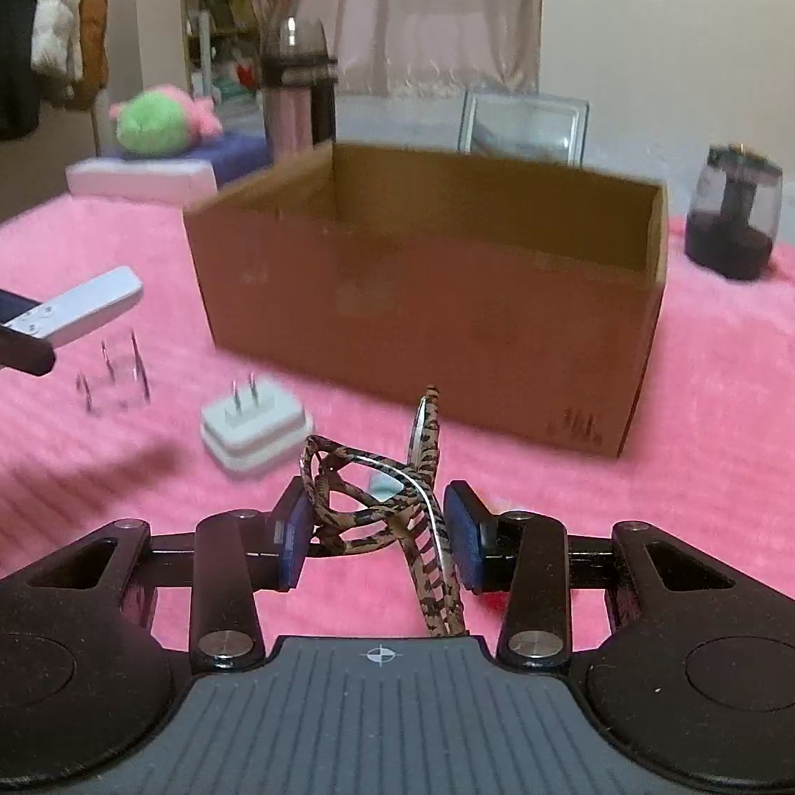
Q: Which direction, right or left, would a robot push the box at (438, 315) to get it to the dark jar at (731, 217)?
A. right
B. left
A: A
Q: Give the horizontal direction the plush toy at (156, 121) has to move in to be centred in the image.
A. left
B. right
A: B
Q: Versus the white plug adapter at (255, 428), is the box at (438, 315) further right or further left in the image?
A. right
B. left
A: A
Q: Moving the box at (438, 315) toward the flask at (297, 97): is that a move to the left or to the right in this view?
A. left
B. right
A: A
